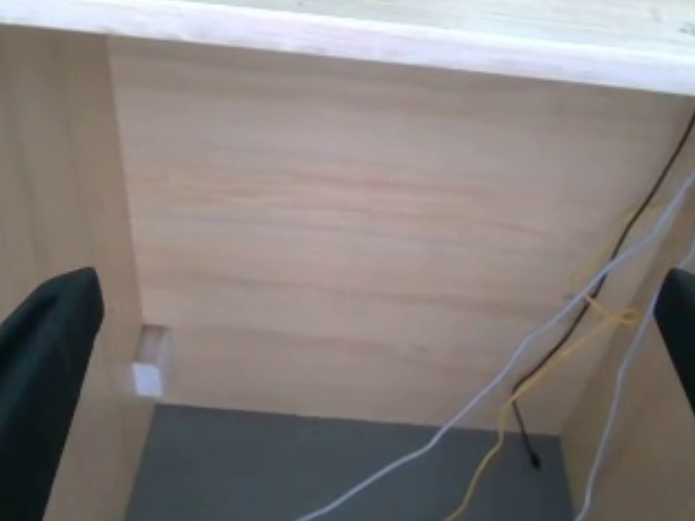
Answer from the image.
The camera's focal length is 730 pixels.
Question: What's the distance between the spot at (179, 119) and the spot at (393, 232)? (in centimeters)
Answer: 33.0 centimetres

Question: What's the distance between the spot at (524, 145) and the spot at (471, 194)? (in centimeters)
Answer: 9.7 centimetres

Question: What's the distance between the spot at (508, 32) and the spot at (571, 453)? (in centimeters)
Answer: 111.5 centimetres

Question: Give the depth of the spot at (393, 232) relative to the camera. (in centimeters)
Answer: 106.0 centimetres

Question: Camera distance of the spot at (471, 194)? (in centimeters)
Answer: 101.7 centimetres

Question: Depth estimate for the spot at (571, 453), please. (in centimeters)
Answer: 128.3 centimetres

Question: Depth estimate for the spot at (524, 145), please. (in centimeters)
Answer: 96.5 centimetres

